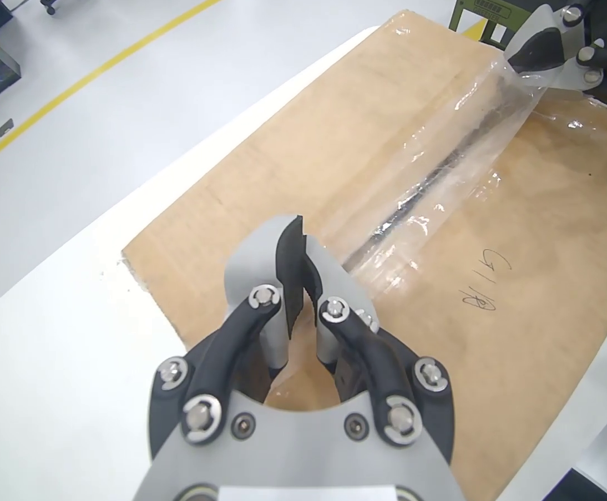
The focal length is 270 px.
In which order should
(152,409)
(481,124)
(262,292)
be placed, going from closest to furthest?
(152,409), (262,292), (481,124)

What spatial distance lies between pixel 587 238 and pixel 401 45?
0.193 meters

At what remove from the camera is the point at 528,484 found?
9.08 inches

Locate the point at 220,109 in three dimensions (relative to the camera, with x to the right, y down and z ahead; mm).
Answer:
(-415, -705, 1279)

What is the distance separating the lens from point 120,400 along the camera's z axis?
1.004ft

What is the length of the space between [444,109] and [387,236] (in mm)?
107

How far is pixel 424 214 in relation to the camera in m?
0.160

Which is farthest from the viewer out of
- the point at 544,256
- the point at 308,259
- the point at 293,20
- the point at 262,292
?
the point at 293,20

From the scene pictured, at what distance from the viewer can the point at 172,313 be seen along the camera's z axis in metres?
0.160

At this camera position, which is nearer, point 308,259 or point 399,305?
point 308,259

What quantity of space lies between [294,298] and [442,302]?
3.23 inches

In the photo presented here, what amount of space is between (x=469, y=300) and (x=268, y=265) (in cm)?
11.1

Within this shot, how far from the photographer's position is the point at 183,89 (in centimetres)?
136.8

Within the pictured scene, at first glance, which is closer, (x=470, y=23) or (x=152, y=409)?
(x=152, y=409)

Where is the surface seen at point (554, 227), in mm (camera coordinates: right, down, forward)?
(145, -13, 145)

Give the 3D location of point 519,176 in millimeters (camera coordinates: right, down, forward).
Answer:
(135, -46, 159)

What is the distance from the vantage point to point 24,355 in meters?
0.339

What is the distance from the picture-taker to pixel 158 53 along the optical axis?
151.5 cm

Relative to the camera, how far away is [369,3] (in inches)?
57.12

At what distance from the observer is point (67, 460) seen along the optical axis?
0.291m

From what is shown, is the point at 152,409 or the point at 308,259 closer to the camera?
the point at 152,409

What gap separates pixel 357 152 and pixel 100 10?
2.955 metres

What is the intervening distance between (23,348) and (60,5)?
335.4cm
